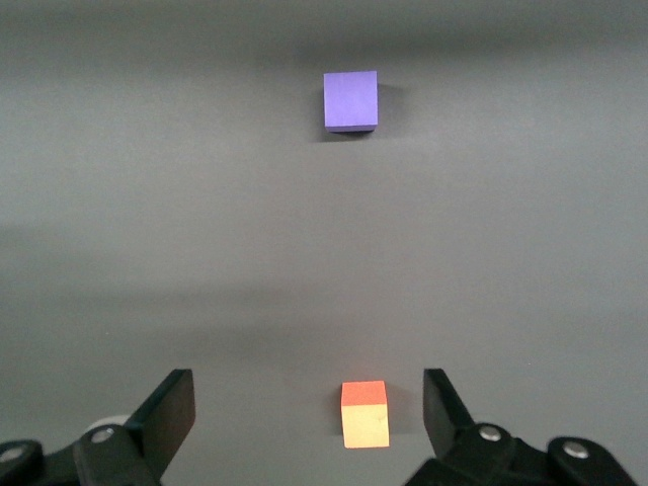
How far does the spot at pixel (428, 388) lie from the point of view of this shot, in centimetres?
14.0
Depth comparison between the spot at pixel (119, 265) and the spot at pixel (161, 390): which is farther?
spot at pixel (119, 265)
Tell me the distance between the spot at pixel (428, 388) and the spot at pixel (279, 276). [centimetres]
42.0
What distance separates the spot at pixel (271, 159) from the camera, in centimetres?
52.2
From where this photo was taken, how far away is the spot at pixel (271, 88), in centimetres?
50.7
